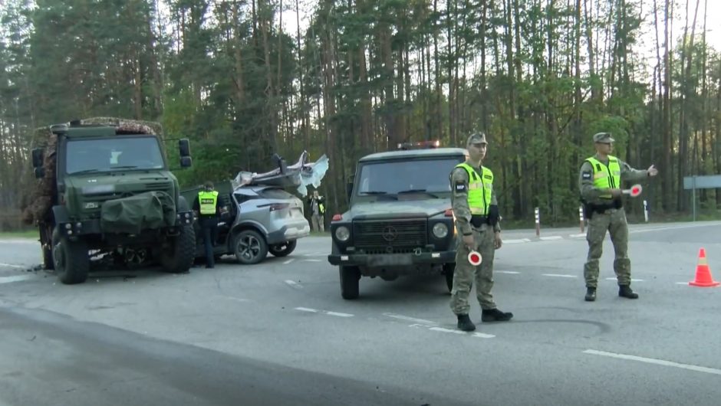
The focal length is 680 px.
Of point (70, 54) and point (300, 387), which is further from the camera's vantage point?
point (70, 54)

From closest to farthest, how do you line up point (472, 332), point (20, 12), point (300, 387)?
1. point (300, 387)
2. point (472, 332)
3. point (20, 12)

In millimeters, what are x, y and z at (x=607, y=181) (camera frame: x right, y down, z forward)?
(3136, -278, 8656)

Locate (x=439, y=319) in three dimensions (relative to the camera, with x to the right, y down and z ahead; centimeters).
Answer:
(97, 142, 829)

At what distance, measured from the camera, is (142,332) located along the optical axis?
27.5 ft

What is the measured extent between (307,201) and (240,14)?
11.2 metres

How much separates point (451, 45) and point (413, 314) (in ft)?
105

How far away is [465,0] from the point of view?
3712 centimetres

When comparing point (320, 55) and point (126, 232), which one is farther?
point (320, 55)

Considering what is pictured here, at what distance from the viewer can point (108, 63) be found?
42344 millimetres

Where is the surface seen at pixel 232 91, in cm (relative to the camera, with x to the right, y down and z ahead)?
(-759, -663, 4047)

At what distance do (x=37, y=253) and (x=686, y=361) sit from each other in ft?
70.1

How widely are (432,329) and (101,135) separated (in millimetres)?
8656

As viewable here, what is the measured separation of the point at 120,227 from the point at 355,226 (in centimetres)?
506

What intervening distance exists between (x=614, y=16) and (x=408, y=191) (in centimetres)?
3356

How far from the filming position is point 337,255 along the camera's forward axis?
9.34 m

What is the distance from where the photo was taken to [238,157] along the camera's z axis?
41.8 m

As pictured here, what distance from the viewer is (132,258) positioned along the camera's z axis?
15422mm

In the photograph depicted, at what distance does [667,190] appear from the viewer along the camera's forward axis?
1766 inches

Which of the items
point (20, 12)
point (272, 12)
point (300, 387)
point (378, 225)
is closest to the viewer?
point (300, 387)

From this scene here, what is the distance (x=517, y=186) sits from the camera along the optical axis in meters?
42.0

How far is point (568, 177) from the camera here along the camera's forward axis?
38750 mm
